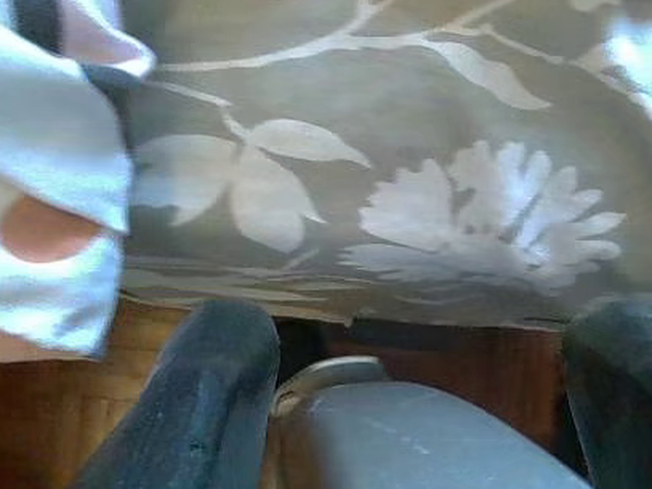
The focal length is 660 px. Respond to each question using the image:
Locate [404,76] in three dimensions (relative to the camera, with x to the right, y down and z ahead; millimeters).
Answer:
(27, -56, 221)

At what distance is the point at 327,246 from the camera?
0.835ft

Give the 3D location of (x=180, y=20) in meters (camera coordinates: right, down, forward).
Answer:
(-0.046, -0.071, 0.216)

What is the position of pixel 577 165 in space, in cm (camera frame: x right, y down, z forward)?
(9.3, -2.9, 23.6)

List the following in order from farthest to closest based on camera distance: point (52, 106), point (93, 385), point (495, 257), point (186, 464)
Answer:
point (93, 385) → point (495, 257) → point (52, 106) → point (186, 464)

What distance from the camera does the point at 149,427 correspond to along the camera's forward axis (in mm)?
66

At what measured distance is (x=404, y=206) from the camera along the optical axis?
9.52 inches

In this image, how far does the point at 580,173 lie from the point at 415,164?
63 millimetres

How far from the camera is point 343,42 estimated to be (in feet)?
0.716

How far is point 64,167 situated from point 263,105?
0.067m

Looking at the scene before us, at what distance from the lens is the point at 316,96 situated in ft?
0.730

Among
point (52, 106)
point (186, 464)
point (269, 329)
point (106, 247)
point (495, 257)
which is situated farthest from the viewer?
point (495, 257)

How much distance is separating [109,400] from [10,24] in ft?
1.809

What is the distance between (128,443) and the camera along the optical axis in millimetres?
64

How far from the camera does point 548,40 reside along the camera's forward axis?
220mm

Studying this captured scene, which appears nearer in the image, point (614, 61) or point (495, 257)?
point (614, 61)

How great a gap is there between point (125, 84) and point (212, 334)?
12.2cm

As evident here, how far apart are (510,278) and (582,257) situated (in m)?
0.030

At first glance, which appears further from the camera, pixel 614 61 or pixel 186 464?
pixel 614 61

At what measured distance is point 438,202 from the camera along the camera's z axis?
0.242m

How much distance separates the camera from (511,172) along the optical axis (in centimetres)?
23.7

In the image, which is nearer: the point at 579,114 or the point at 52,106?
the point at 52,106

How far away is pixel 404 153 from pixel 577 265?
0.292ft
